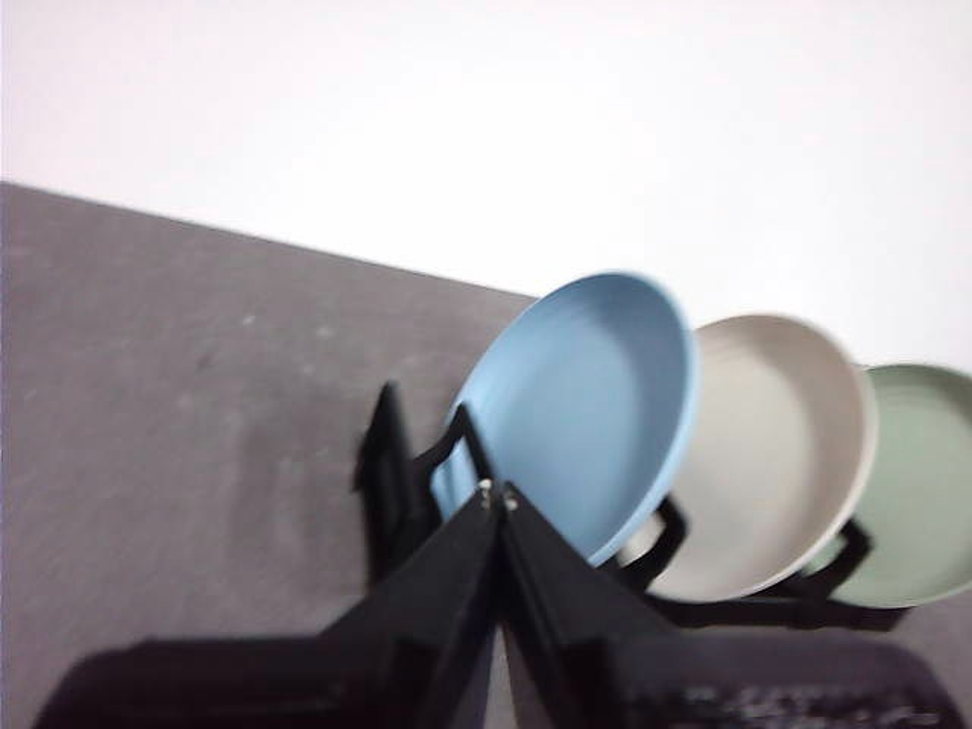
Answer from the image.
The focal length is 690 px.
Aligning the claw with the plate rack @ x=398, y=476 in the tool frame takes 5.2 centimetres left and 11.0 centimetres down.
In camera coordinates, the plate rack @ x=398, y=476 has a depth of 36.2 centimetres.
